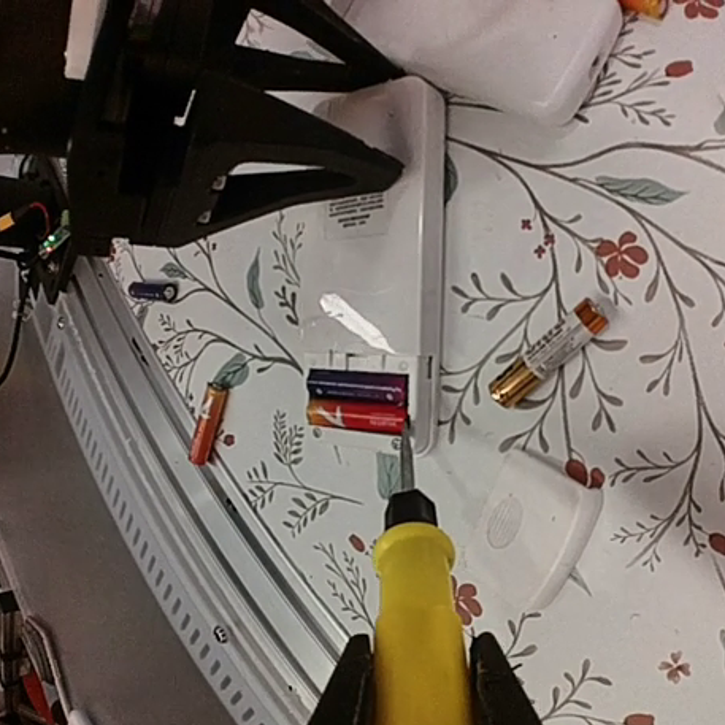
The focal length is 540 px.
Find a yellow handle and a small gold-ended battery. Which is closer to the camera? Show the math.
Yellow handle: at (422, 678), depth ≈ 7.6 cm
Small gold-ended battery: at (549, 352), depth ≈ 15.8 cm
Depths: 7.6 < 15.8
Closer to the camera: yellow handle
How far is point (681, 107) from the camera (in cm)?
14.2
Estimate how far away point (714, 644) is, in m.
0.138
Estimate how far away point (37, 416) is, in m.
0.412
